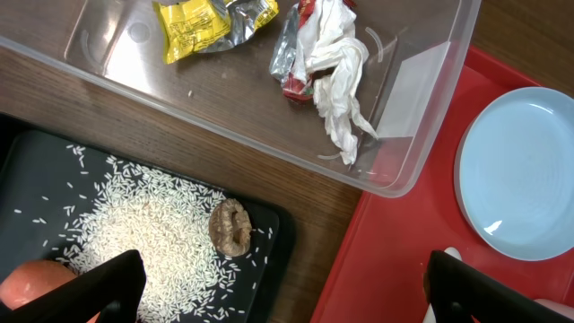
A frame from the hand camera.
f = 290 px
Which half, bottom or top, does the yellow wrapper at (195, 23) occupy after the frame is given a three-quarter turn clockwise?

Bottom

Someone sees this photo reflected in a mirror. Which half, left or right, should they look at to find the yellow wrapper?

Right

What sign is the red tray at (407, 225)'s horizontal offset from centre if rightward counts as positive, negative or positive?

Positive

